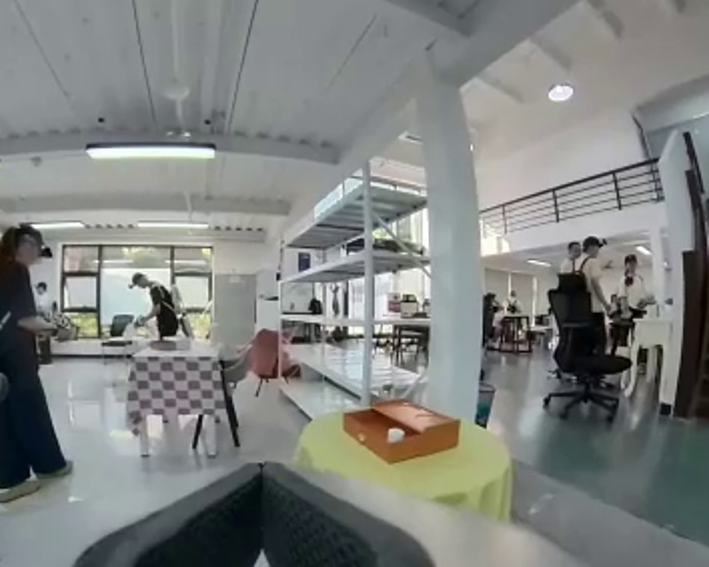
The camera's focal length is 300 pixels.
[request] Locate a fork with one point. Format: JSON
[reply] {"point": null}
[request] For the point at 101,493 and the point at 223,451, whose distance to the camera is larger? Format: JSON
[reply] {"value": "point at 223,451"}
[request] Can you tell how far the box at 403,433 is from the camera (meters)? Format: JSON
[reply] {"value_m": 0.75}
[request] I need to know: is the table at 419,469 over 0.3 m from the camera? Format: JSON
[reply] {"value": true}
